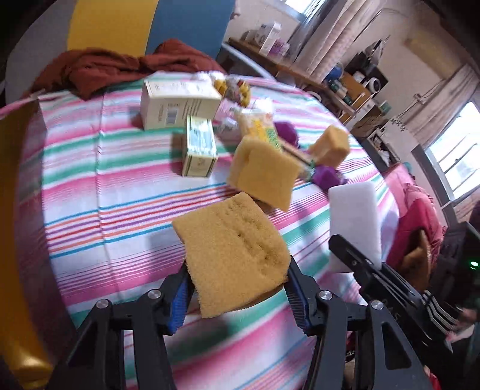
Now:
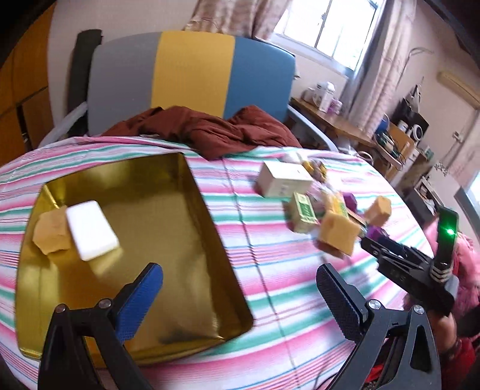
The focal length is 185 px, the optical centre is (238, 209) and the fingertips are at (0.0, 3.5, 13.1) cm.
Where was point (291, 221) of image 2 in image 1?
[179, 160]
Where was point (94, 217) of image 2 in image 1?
out of view
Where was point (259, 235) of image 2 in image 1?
[119, 189]
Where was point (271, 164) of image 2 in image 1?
[157, 83]
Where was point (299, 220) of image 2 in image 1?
[186, 156]
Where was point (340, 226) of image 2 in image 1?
[263, 160]
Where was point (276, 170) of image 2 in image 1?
[158, 88]
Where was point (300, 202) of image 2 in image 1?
[193, 127]
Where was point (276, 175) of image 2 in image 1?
[154, 92]
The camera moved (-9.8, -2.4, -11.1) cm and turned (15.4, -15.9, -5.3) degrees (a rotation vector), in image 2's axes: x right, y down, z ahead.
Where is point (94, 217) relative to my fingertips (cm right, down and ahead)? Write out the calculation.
Match in image 1: out of view, so can't triangulate
Estimated depth ≈ 20.2 cm
Right of the camera ≈ -20.3 cm
Down from the camera ≈ 1.1 cm
Offset = (right, down, depth) − fingertips = (-20.3, 1.1, 20.2) − (0.0, 3.5, 13.1) = (-20.3, -2.4, 7.1) cm
Between the fingers? no
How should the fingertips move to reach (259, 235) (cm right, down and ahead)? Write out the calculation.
Match in image 1: (119, 189)
Lens distortion: too large to triangulate
Estimated depth ≈ 27.7 cm
Right of the camera = (x − centre x) × depth ÷ focal length = (259 − 238) × 27.7 ÷ 185 = 3.1 cm
Down from the camera = (y − centre y) × depth ÷ focal length = (235 − 209) × 27.7 ÷ 185 = 3.9 cm
Offset = (right, down, depth) − fingertips = (3.1, 3.9, 27.7) − (0.0, 3.5, 13.1) = (3.1, 0.4, 14.6) cm
Between the fingers? no
